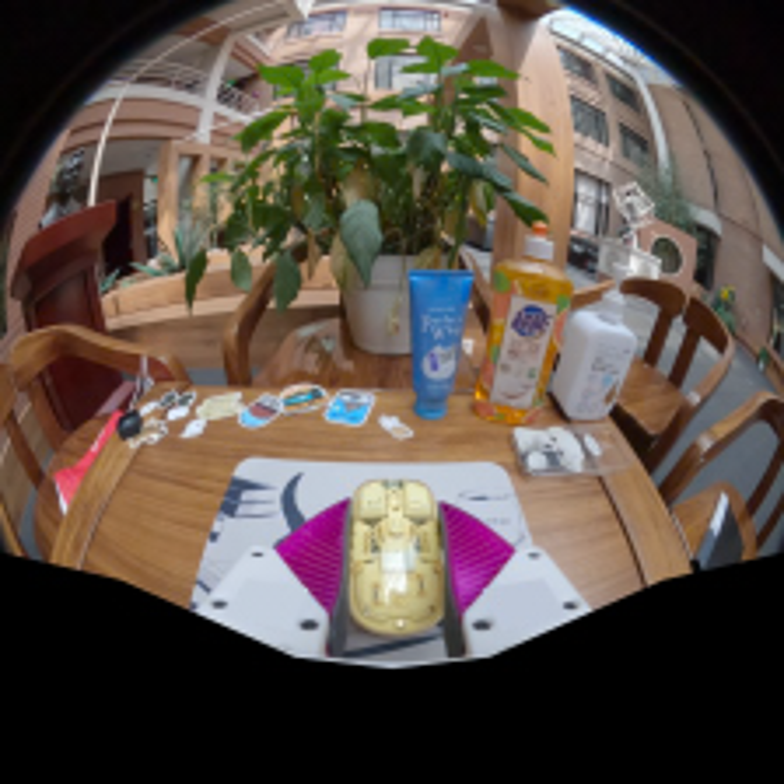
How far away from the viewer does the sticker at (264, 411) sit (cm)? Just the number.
34.0
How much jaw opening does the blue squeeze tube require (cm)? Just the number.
4.6
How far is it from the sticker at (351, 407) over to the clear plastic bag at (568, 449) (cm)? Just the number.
24.8
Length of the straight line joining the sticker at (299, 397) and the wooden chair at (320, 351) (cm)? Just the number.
49.0
